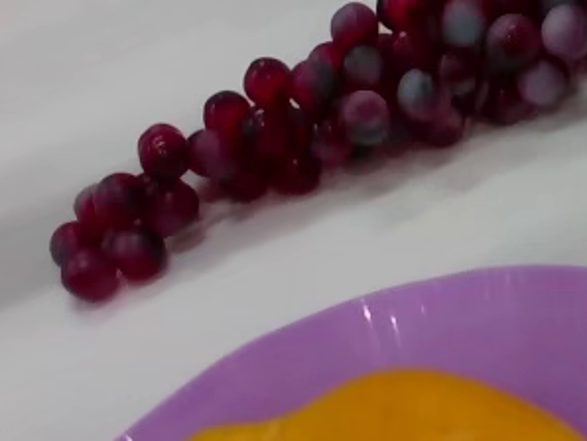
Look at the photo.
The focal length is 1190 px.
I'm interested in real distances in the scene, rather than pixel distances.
The direct distance between pixel (262, 44) and pixel (101, 69) works out to eight centimetres.
Pixel (467, 329) lies at roughly thirty-two centimetres from the camera.
Of pixel (22, 302) and pixel (99, 128), the lower depth value goes to pixel (22, 302).
The depth of pixel (203, 341) is thirty-nine centimetres.
The z-distance from the camera to pixel (262, 44) is fifty-four centimetres.
From pixel (22, 302) to pixel (225, 197) it is eight centimetres.
